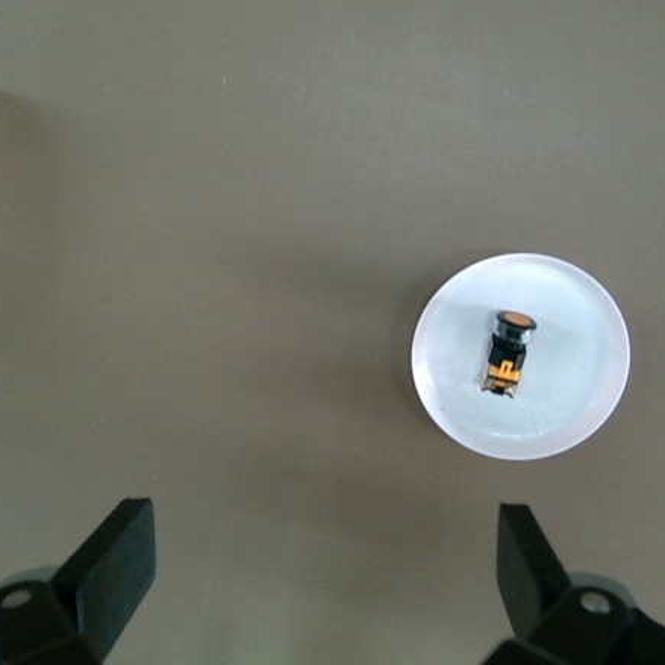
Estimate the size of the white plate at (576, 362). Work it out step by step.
Real span ≈ 18.5 cm
Edge pixels: (445, 432), (596, 281)
Apparent span = √((596 − 445)² + (432 − 281)²) = 214 px
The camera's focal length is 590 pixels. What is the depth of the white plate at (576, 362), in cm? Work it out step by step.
Depth = focal length × real span ÷ apparent span = 590 × 18.5 ÷ 214 = 51.0 cm
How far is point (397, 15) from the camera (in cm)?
48.0
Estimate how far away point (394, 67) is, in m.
0.488
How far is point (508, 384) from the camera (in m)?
0.510
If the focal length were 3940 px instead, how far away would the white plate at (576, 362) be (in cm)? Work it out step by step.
Depth = focal length × real span ÷ apparent span = 3940 × 18.5 ÷ 214 = 340.6 cm
